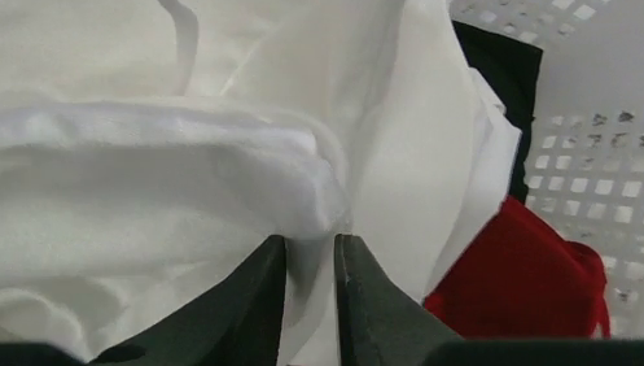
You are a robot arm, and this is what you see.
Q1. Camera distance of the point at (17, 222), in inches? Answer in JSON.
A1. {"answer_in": 6.1}

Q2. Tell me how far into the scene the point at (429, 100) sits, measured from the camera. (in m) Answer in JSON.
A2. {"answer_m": 0.184}

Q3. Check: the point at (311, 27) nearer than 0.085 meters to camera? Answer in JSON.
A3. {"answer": false}

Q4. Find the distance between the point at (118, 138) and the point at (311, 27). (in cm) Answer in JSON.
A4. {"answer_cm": 6.6}

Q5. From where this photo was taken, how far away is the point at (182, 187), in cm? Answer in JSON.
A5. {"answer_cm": 15.3}

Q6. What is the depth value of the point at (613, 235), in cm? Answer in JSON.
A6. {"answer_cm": 21.2}

